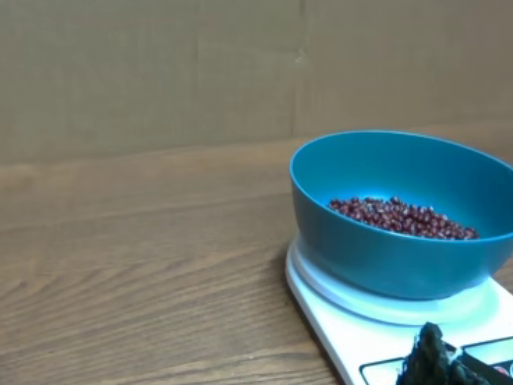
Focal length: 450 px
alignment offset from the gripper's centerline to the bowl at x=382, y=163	Right by 16.2 cm, down by 7.7 cm.
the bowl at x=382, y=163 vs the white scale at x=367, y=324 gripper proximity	The white scale.
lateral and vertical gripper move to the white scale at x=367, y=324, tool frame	Right by 11.6 cm, down by 14.2 cm.
